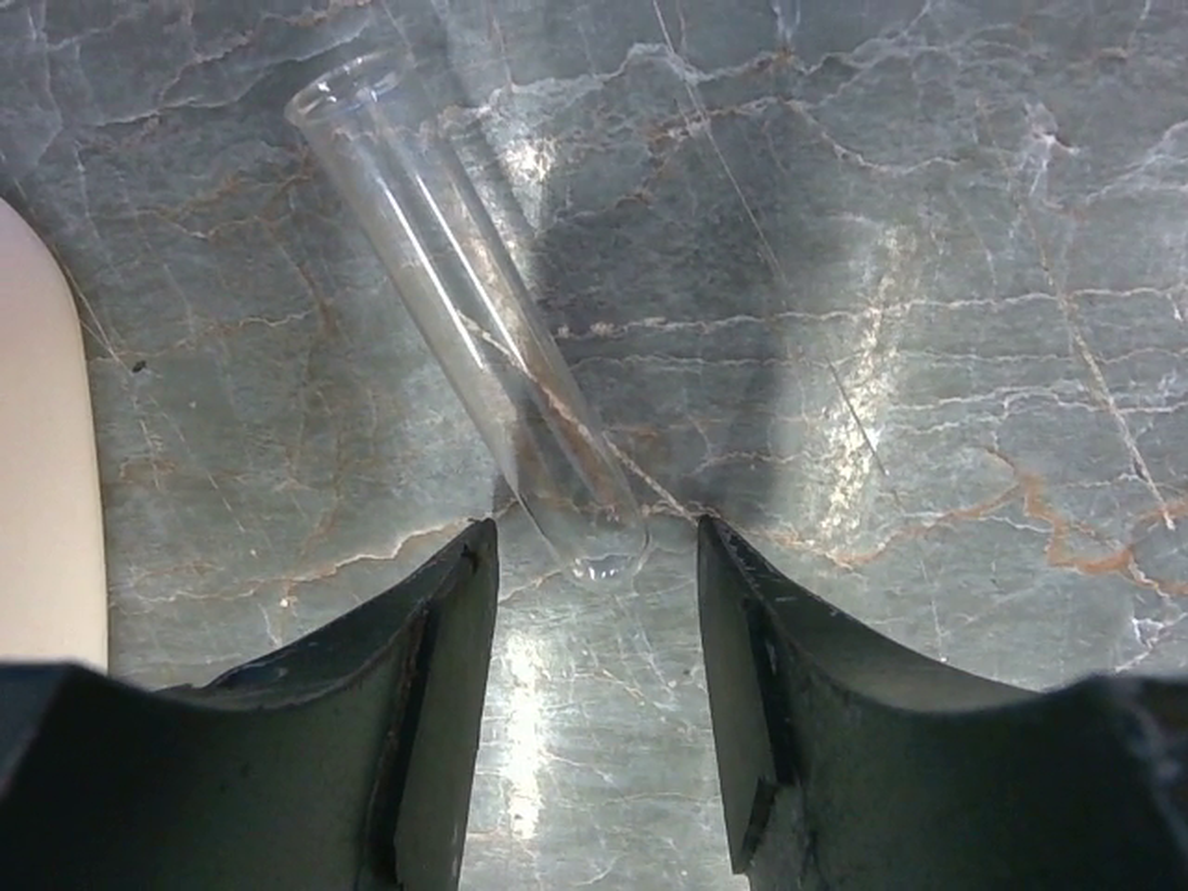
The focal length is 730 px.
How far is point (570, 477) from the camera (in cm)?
14.9
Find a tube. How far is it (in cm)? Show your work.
Position in the image: (377, 130)
Edges: (349, 64), (644, 553)
Size in the image = √((644 - 349)² + (553 - 64)²) = 571 px
Physical size ≈ 10.7 cm
Depth = focal length · physical size / size in the image = 730 · 10.7 / 571 = 13.7 cm
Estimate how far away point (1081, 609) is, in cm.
15.0
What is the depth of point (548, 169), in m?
0.124
